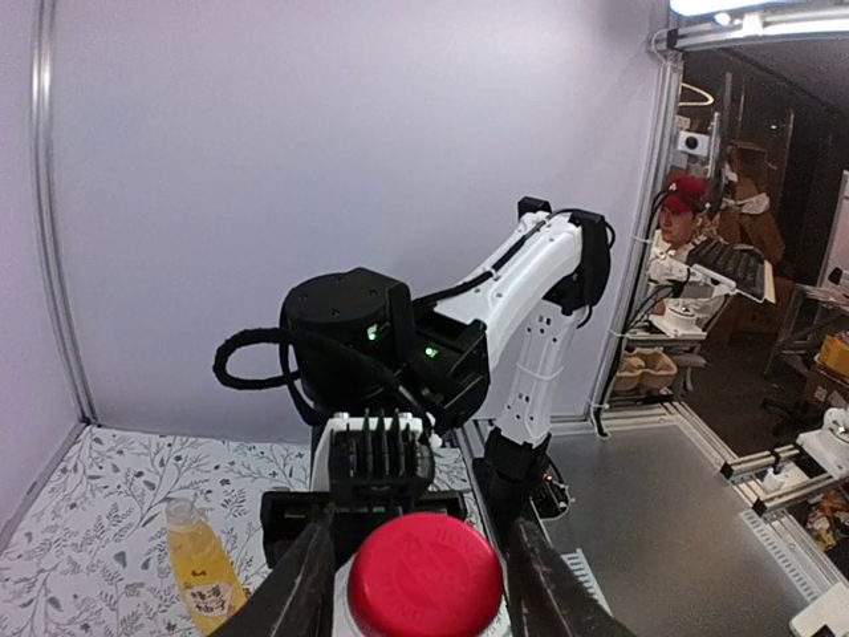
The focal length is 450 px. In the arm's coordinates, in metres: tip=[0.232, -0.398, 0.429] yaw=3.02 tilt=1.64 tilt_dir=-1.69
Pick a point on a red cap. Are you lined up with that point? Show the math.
Red cap: at (426, 573)
Going straight down, the gripper lands at: (421, 541)
Offset right in the picture ≈ 0.001 m
Offset up in the picture ≈ -0.014 m
Picture right, in the arm's axes = (cos(yaw), sin(yaw)) = (cos(3.02), sin(3.02)) = (-0.993, 0.121)
Picture up, in the arm's axes = (-sin(yaw), cos(yaw)) = (-0.121, -0.993)
Move = offset right × picture right + offset up × picture up = 0.001 × (-0.993, 0.121) + (-0.014) × (-0.121, -0.993) = (0.001, 0.014) m
Target = tip + move = (0.232, -0.398) + (0.001, 0.014) = (0.233, -0.384) m
Distance to move = √(0.001² + 0.014²) = 0.014 m
Lined up (within 0.02 m)? 0.014 < 0.02, so yes
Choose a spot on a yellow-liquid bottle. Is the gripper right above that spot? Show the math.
Yellow-liquid bottle: at (207, 583)
Going straight down, the gripper lands at: (421, 541)
Offset right in the picture ≈ -0.170 m
Offset up in the picture ≈ 0.148 m, after correcting for the viewing angle (in raw pixels, the point is below the landing spot)
Picture right, in the arm's axes = (cos(yaw), sin(yaw)) = (cos(3.02), sin(3.02)) = (-0.993, 0.121)
Picture up, in the arm's axes = (-sin(yaw), cos(yaw)) = (-0.121, -0.993)
Move = offset right × picture right + offset up × picture up = -0.170 × (-0.993, 0.121) + 0.148 × (-0.121, -0.993) = (0.151, -0.168) m
Target = tip + move = (0.232, -0.398) + (0.151, -0.168) = (0.383, -0.566) m
Distance to move = √(0.151² + (-0.168)²) = 0.226 m
Lined up (within 0.02 m)? 0.226 ≥ 0.02, so no
